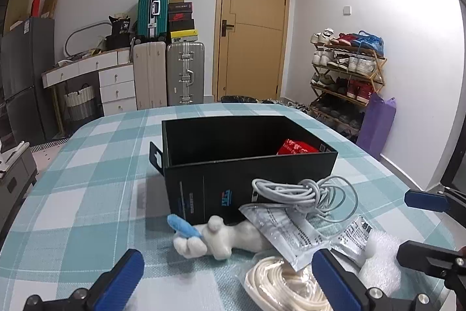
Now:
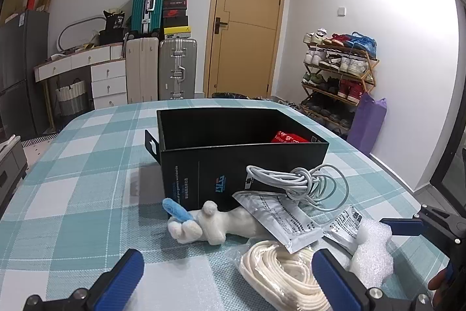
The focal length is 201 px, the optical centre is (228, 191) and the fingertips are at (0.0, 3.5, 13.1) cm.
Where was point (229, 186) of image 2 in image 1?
[236, 199]
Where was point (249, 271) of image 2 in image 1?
[254, 288]
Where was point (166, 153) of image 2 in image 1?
[170, 169]
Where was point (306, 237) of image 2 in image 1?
[313, 252]
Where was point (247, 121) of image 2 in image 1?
[254, 129]
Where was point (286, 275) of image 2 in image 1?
[291, 292]
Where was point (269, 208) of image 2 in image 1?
[276, 221]
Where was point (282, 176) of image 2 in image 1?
[289, 191]
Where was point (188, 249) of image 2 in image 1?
[194, 263]
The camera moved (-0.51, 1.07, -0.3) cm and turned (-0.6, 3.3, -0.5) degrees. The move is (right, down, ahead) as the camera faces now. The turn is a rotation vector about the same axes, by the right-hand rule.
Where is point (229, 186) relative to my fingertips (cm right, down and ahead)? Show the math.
Same point in image 1: (236, 199)
Lens distortion: small
With the camera's turn undone = (236, 199) rotated by (0.6, -3.3, 0.5) degrees = (224, 197)
Shift in y = 197 - 186 = 11 px
Pixels from centre = 197 - 191 = 6 px
Depth = (focal length * move down - pixels from centre * move ahead) / shift = (201 * 1.07 - 6 * (-0.3)) / 11 = (215.07 - (-1.8)) / 11 = 216.87 / 11 = 19.7 cm
Right of the camera = (x - centre x) * depth / focal length = (229 - 228) * 19.7 / 201 = 0.1 cm
Down from the camera = (y - centre y) * depth / focal length = (186 - 191) * 19.7 / 201 = -0.5 cm
From the fingertips = (right, down, depth) - fingertips = (0.1, -0.5, 19.7) - (0.0, 3.5, 13.1) = (0.1, -4.0, 6.6) cm
Between the fingers? no
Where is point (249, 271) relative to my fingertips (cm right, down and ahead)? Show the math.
Same point in image 1: (254, 288)
Lens distortion: too large to triangulate
Depth by eye ~ 13.4 cm
Right of the camera ~ 1.5 cm
Down from the camera ~ 5.6 cm
From the fingertips = (right, down, depth) - fingertips = (1.5, 5.6, 13.4) - (0.0, 3.5, 13.1) = (1.5, 2.1, 0.3) cm
Between the fingers? no
